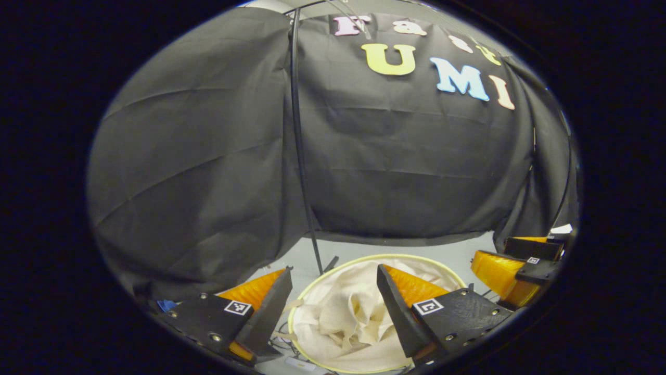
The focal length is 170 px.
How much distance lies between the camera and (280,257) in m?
1.012

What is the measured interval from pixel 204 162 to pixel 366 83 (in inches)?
35.68

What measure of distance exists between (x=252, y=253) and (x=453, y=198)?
4.213 ft

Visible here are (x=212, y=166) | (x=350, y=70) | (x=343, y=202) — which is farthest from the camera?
(x=343, y=202)

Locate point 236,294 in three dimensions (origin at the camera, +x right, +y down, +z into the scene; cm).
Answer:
(-7.5, 9.3, 8.7)

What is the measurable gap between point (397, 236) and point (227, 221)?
1.099 metres

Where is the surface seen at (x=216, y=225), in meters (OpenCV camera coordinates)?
(-0.555, 0.200, 0.634)

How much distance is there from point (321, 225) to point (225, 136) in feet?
3.021

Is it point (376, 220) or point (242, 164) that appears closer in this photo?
point (242, 164)

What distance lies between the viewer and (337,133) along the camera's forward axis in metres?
0.855

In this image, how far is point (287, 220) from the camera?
1.022m

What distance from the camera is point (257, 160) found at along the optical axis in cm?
77.0

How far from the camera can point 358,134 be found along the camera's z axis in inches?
32.86

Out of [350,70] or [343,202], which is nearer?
[350,70]

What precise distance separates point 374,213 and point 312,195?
0.415m

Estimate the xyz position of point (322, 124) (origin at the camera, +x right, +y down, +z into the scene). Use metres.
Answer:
(-0.059, -0.398, 0.851)

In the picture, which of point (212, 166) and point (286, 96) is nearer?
point (212, 166)

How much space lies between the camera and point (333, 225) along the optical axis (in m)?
1.167

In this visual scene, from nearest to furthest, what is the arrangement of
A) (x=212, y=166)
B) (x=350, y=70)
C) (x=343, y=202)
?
(x=212, y=166)
(x=350, y=70)
(x=343, y=202)

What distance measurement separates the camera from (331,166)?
3.042 feet

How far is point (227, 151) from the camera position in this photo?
2.056ft

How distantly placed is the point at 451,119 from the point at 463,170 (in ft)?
1.108

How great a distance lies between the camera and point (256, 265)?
869 mm
